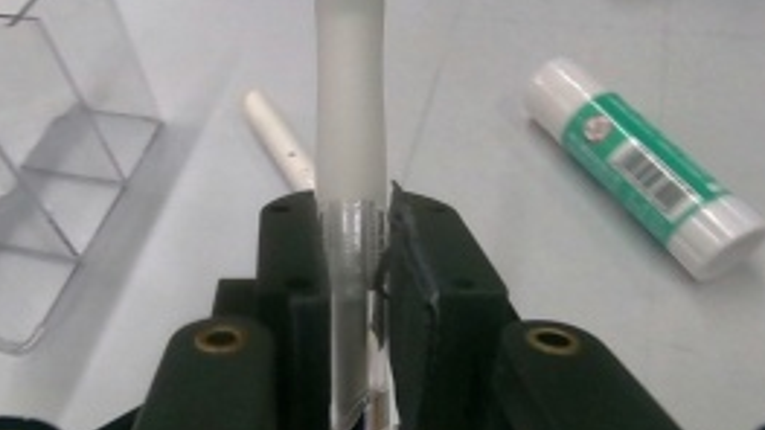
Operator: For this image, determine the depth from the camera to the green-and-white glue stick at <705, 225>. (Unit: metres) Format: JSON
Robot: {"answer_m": 0.191}
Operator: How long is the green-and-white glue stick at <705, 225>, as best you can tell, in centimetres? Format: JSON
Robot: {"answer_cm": 9.7}
